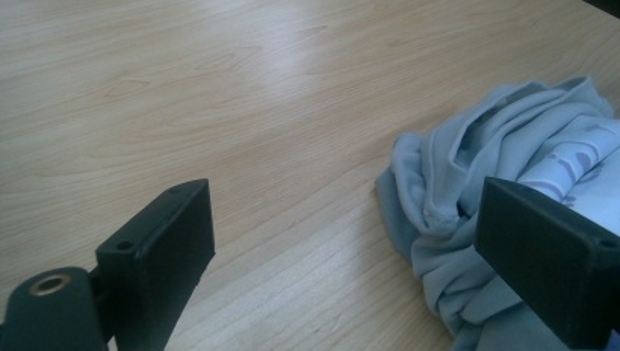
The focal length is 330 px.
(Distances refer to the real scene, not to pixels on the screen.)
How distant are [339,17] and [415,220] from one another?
256 millimetres

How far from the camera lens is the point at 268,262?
18.3 centimetres

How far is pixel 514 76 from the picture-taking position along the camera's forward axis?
298 millimetres

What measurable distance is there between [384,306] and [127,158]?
0.18m

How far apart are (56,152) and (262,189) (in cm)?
13.7

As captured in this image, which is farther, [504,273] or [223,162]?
[223,162]

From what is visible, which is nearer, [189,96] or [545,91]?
[545,91]

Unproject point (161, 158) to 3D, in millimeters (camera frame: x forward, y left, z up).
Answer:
(216, 98, 11)

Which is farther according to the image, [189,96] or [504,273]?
[189,96]

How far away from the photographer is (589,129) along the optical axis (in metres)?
0.15

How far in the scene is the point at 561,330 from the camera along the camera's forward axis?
69 mm

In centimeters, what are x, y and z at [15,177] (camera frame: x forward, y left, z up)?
(19.9, 18.0, -0.1)

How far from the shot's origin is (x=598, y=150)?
0.449 ft

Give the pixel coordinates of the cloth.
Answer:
[475,182]

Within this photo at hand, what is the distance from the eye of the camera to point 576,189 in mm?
127

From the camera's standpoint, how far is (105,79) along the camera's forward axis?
0.829 feet

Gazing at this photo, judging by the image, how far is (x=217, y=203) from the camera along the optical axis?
0.659 ft

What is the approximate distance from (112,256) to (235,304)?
0.12 meters
